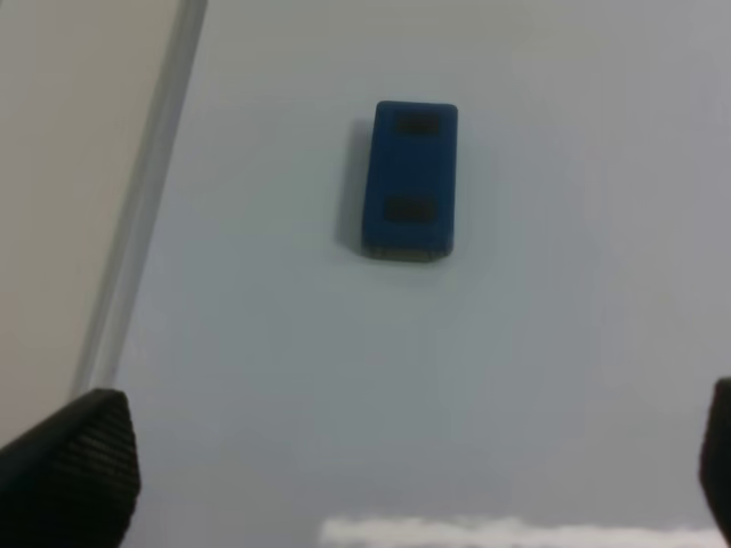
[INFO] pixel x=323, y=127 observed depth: 48.6cm
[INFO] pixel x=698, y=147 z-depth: 47.4cm
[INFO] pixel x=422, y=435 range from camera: 37.9cm
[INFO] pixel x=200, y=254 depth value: 43.6cm
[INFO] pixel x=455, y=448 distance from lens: 37.5cm
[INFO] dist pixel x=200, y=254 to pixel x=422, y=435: 17.7cm
